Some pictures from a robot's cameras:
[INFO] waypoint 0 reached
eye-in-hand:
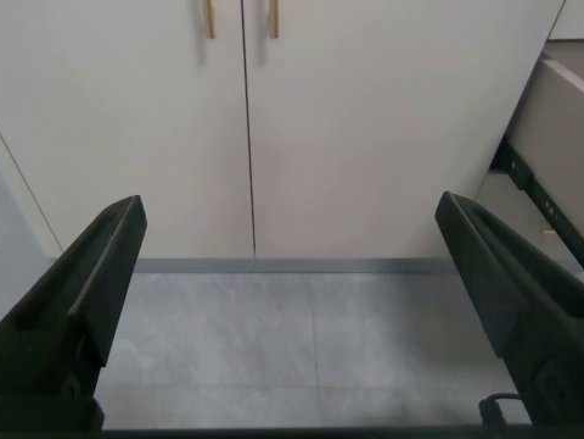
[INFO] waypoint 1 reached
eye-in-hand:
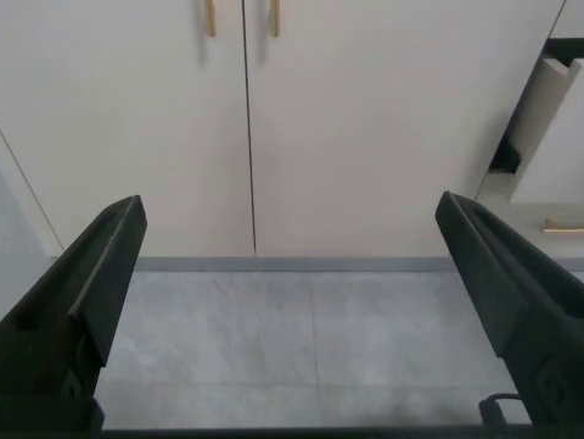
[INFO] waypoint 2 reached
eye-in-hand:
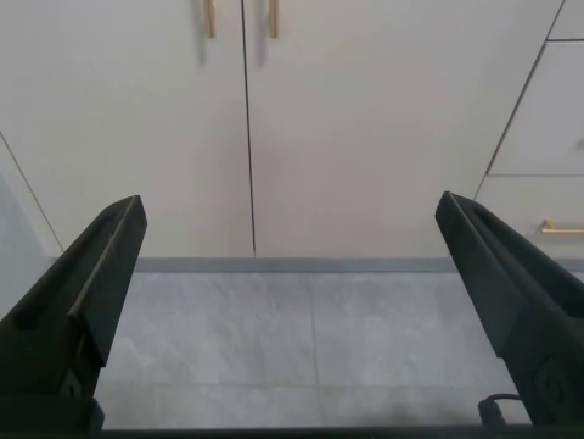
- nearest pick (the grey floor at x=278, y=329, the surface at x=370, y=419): surface at x=370, y=419
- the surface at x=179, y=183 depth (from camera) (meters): 0.631
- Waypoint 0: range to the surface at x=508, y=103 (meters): 0.565
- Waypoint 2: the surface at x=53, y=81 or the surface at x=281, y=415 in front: surface at x=53, y=81
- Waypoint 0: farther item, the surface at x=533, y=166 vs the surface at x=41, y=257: surface at x=41, y=257
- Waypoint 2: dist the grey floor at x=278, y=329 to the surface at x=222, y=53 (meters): 0.528
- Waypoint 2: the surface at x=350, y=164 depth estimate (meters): 0.626
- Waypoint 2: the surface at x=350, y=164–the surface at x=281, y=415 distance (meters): 0.440
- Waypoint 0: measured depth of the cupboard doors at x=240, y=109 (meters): 0.544
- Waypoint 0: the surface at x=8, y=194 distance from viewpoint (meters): 0.609
